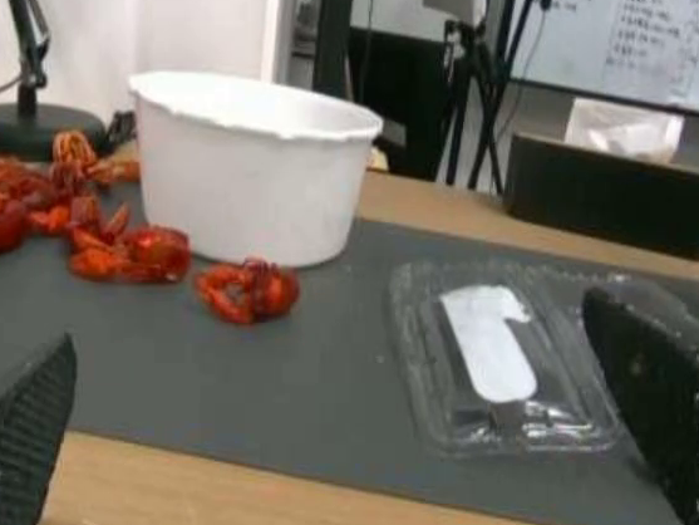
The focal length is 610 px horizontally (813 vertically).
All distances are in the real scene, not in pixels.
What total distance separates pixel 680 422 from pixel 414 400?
10.34 inches

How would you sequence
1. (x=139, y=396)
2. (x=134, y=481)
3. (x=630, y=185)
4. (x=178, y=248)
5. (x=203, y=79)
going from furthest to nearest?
(x=630, y=185) > (x=203, y=79) > (x=178, y=248) > (x=139, y=396) > (x=134, y=481)

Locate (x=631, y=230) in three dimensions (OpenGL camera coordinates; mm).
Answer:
(332, 28, -773)

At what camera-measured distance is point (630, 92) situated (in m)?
2.680

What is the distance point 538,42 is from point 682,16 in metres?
0.551

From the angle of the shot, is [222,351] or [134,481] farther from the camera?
[222,351]

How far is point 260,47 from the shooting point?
0.789 meters

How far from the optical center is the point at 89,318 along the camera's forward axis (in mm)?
368

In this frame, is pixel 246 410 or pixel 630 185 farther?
pixel 630 185

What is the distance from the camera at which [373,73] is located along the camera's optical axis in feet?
8.829

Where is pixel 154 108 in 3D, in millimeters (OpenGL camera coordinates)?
(-149, 88, -455)

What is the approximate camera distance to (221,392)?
33.0 centimetres

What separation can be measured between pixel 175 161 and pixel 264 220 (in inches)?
3.01

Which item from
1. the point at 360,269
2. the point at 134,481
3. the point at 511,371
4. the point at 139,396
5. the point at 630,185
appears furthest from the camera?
the point at 630,185

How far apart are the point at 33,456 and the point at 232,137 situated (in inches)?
14.14

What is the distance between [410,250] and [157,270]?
264 millimetres

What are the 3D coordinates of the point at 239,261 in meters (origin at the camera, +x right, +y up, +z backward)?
(-0.088, 0.000, -0.480)

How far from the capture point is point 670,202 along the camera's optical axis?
759 mm

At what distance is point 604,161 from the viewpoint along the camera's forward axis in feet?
2.500

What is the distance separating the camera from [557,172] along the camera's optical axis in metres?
0.774

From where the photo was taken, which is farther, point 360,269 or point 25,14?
point 25,14

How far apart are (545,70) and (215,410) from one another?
2567mm

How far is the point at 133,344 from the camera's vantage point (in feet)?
1.160
